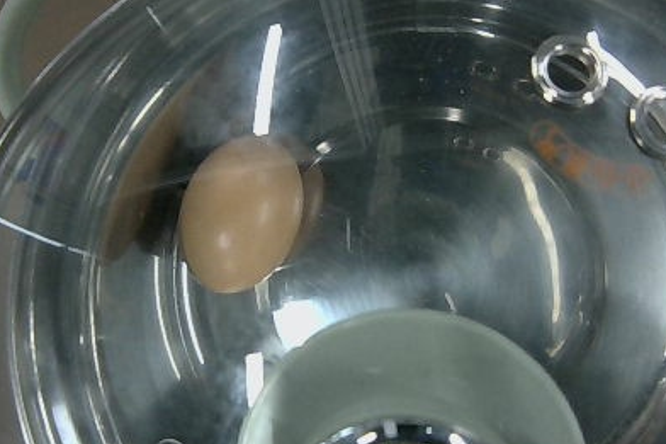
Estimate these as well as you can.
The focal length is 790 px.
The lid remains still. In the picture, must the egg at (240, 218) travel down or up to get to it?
up

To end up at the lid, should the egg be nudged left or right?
right

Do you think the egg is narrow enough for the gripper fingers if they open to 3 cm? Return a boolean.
false

